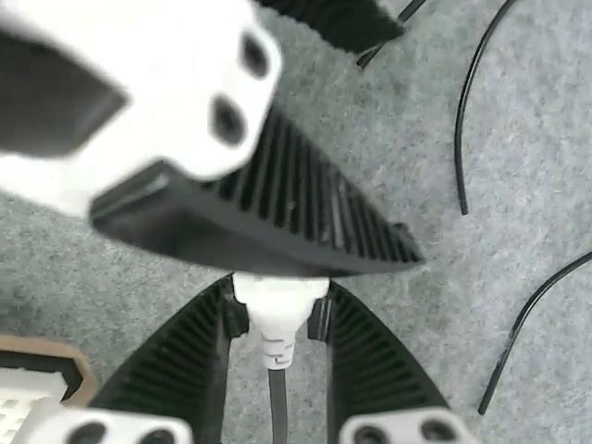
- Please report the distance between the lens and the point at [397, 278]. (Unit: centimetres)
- roughly 22.5 cm
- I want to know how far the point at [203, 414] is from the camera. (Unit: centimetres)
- roughly 7.9 cm
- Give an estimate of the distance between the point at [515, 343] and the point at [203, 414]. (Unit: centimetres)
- roughly 23.2 cm
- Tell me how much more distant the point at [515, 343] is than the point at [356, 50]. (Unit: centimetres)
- roughly 14.9 cm
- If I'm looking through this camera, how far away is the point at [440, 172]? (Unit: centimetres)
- roughly 21.4 cm
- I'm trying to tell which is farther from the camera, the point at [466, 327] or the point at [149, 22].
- the point at [466, 327]
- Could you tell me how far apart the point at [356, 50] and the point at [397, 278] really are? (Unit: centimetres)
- roughly 14.5 cm
